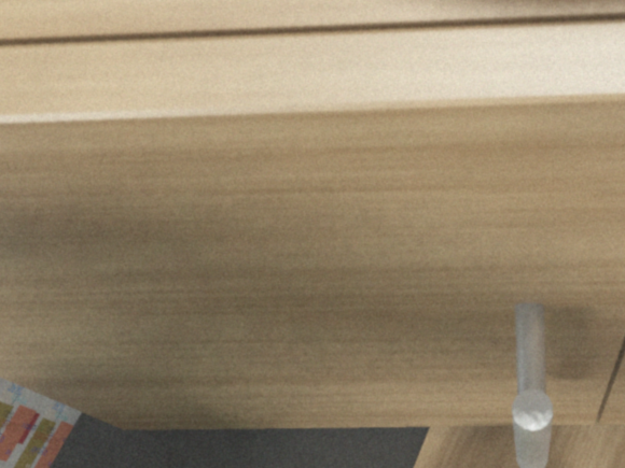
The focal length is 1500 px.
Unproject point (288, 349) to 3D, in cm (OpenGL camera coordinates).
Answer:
(-0.8, -3.7, -48.6)

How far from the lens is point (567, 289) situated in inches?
15.43

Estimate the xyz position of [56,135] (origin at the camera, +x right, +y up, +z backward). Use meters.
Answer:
(-0.045, 0.017, -0.265)

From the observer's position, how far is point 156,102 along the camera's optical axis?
0.254 meters

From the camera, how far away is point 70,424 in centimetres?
72.1

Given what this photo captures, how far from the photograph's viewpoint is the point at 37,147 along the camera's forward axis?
0.273m

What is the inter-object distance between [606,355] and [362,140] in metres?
0.252

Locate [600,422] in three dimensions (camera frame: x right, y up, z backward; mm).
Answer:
(130, -85, -678)

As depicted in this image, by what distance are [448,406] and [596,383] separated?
0.084m

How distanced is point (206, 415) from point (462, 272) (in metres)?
0.309

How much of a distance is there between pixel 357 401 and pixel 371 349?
131 millimetres

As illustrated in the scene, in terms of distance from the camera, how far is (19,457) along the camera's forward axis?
681mm

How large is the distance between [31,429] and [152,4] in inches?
17.67

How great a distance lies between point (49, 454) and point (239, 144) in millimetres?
474

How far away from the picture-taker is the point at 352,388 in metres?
0.576

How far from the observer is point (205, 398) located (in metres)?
0.605

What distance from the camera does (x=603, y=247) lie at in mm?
345

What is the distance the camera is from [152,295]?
40.2cm
